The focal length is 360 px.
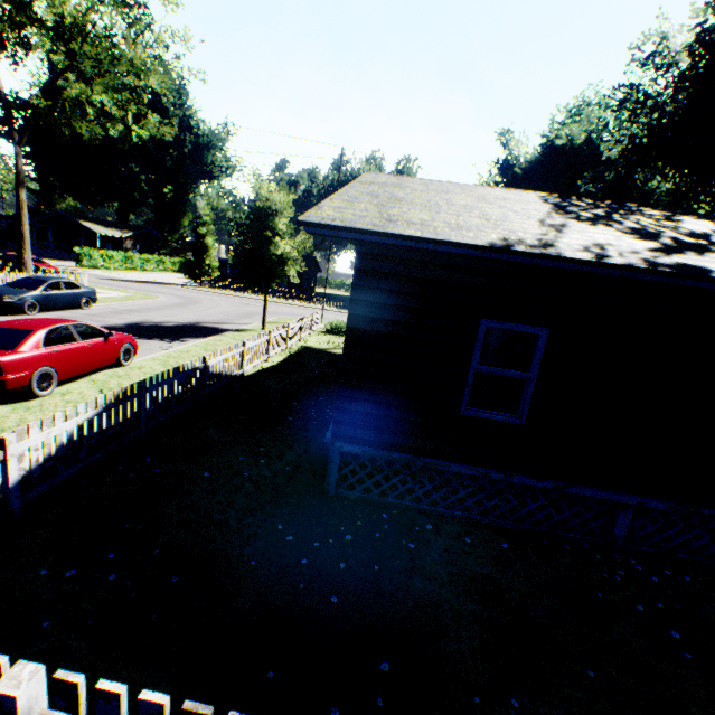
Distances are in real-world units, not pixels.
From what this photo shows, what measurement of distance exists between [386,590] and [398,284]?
14.1 feet

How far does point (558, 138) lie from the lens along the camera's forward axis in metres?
60.5

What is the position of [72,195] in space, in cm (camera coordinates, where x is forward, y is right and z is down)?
(5415, -4331, -2456)

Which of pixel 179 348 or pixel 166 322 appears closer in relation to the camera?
pixel 179 348

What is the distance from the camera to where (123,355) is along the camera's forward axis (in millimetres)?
11153

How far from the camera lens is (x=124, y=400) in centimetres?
666

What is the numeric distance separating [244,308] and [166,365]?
17823mm

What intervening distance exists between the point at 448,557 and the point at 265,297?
57.1 ft

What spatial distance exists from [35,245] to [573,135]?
83446 mm

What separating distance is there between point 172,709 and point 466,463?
4.74 metres

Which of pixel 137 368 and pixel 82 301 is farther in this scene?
pixel 82 301

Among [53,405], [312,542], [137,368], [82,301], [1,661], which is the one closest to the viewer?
[1,661]

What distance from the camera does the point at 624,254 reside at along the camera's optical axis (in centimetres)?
444

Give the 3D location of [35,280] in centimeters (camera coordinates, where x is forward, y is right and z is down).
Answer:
(1722, -1556, -371)

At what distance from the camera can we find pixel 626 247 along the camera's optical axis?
15.7ft

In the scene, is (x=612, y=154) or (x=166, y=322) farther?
(x=612, y=154)

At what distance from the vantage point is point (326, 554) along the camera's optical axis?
496 centimetres

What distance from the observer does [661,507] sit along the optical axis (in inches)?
229

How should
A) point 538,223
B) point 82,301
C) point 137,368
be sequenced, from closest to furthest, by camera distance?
point 538,223 → point 137,368 → point 82,301

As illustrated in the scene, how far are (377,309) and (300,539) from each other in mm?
3699

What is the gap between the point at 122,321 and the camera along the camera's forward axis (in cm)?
1791

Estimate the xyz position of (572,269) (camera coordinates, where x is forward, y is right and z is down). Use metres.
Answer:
(4.18, 2.50, -1.03)

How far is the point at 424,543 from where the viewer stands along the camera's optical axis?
223 inches
